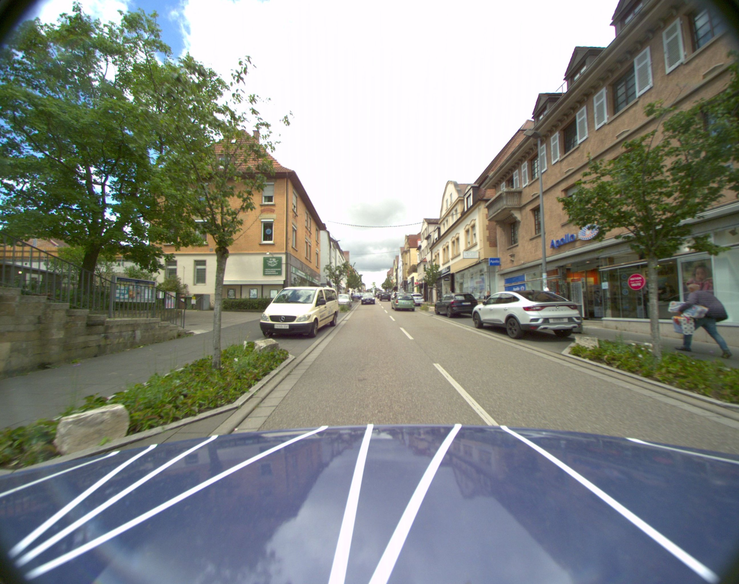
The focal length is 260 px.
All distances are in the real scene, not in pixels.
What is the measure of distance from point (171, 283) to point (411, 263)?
48.7 metres

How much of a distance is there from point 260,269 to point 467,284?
64.0ft

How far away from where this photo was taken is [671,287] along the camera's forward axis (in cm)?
1265

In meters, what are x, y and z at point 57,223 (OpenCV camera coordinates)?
(-11.49, -2.61, 9.50)

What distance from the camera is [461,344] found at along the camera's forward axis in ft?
27.8

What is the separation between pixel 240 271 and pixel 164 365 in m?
15.9

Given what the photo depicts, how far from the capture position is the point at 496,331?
11077 mm

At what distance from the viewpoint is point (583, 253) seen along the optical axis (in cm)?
1082

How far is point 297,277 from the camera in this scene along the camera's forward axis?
27482 millimetres

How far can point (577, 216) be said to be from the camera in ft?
18.9

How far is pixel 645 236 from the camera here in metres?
5.37

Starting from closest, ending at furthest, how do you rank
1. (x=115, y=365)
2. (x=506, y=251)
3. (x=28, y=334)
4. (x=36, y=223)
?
(x=28, y=334), (x=115, y=365), (x=36, y=223), (x=506, y=251)

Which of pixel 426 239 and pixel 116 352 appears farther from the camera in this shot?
pixel 426 239

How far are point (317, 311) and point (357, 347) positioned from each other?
2.55 meters

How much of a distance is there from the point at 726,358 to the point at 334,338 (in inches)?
394

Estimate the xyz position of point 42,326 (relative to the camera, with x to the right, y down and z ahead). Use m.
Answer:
(-6.43, 0.61, 5.07)

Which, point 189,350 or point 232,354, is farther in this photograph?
point 189,350

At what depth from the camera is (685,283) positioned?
793cm

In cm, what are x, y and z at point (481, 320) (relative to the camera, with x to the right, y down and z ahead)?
(452, 103, 1066)

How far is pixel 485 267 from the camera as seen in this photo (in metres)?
20.8

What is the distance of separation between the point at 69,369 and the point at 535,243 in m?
18.3

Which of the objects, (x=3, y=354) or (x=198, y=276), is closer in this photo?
(x=3, y=354)

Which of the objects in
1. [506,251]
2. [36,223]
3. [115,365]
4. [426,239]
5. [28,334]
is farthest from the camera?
[426,239]
